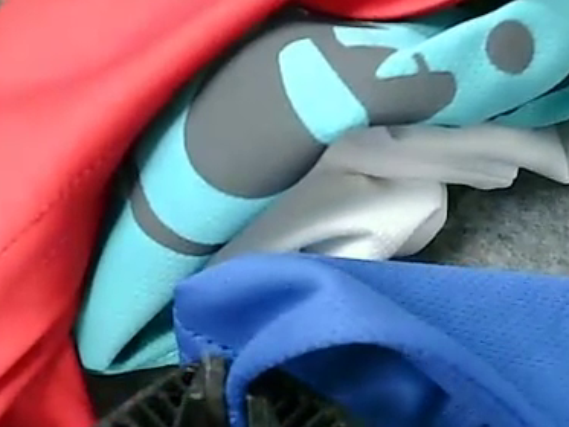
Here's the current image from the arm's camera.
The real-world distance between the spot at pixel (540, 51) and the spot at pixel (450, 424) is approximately 7 cm.
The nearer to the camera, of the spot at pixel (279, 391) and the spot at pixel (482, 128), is the spot at pixel (279, 391).
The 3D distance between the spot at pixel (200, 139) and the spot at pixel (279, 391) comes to 5 cm.
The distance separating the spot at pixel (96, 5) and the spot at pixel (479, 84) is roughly 8 cm.
